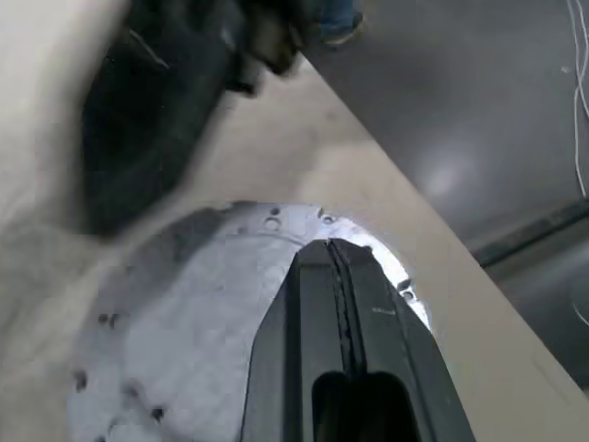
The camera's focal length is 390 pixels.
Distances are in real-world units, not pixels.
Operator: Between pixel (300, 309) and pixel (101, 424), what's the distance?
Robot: Approximately 7.2 centimeters.
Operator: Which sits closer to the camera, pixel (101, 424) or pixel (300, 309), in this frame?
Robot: The nearer one is pixel (300, 309).
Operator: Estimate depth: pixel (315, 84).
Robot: Roughly 19.9 centimeters from the viewpoint.
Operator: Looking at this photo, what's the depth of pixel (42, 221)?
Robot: 16.1 centimeters from the camera.
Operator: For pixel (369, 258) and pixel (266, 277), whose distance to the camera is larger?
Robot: Pixel (266, 277) is the more distant one.
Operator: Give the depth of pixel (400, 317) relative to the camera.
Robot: 6.7 centimeters from the camera.
